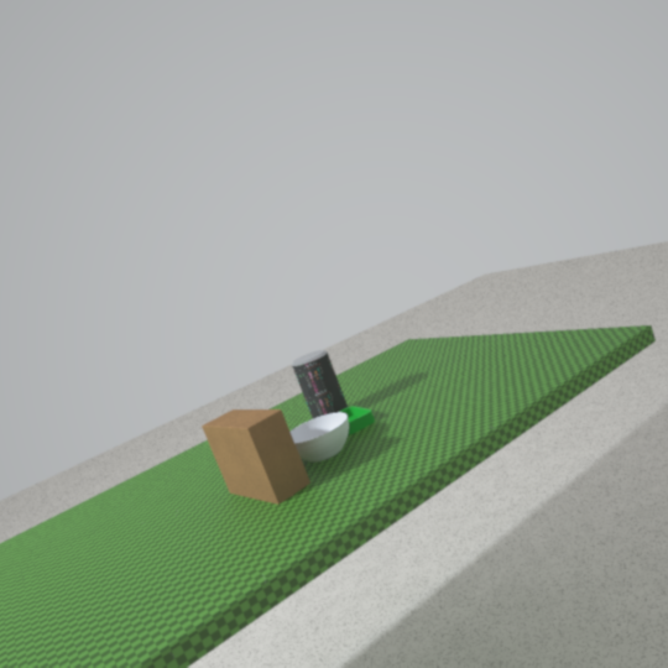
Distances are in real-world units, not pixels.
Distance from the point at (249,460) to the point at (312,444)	0.100 meters
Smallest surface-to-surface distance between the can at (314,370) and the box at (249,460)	0.160 meters
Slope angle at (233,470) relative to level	90 degrees
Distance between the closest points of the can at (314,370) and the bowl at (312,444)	0.080 meters
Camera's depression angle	8 degrees
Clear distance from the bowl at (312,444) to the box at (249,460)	0.027 meters
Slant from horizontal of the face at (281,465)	90 degrees
